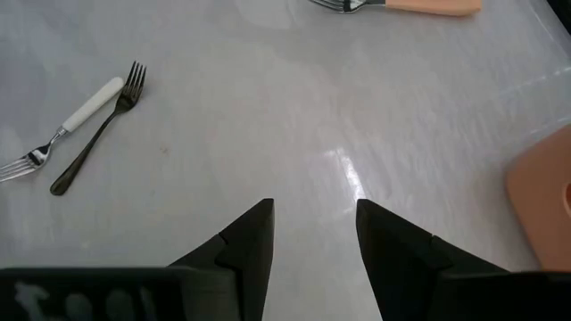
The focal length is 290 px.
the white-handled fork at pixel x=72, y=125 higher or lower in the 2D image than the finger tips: higher
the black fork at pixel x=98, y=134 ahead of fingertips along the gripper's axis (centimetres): 22.7
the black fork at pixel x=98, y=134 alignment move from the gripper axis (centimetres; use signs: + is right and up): -23.1, -2.9
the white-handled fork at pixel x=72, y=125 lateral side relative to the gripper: left
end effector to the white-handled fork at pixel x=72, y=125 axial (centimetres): 23.0
